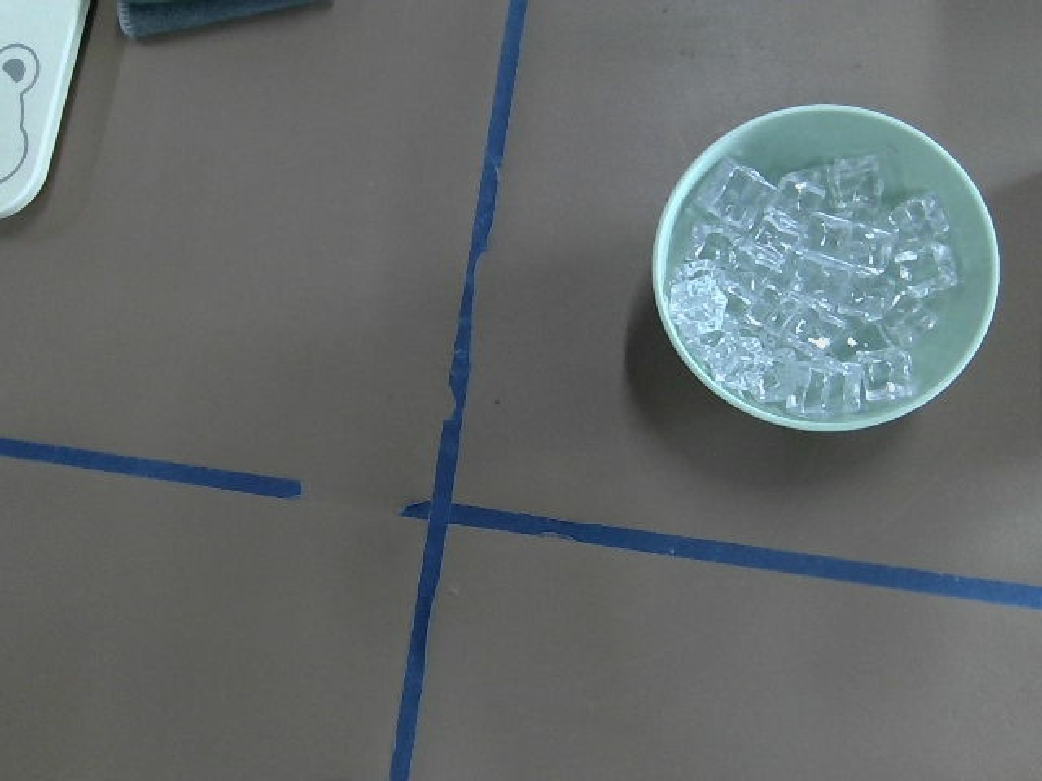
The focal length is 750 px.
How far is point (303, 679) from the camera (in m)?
0.37
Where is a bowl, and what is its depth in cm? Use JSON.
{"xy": [779, 142], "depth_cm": 33.0}
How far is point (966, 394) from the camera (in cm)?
35.0
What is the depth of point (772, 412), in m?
0.32
